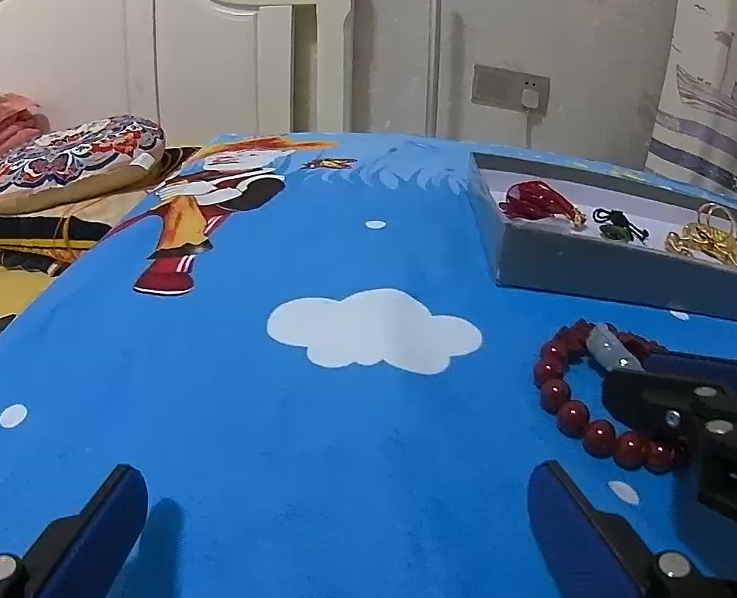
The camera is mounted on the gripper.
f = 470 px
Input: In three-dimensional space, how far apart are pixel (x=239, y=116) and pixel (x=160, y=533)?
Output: I get 100 centimetres.
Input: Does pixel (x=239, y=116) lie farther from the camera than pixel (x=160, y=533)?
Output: Yes.
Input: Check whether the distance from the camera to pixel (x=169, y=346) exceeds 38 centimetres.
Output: No.
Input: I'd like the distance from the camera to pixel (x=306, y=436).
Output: 14 centimetres, roughly.
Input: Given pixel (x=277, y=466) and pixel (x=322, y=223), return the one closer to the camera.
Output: Pixel (x=277, y=466) is nearer the lens.
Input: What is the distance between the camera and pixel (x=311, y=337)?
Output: Close to 18 centimetres.
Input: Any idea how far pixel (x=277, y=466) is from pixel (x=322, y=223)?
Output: Looks like 19 centimetres.
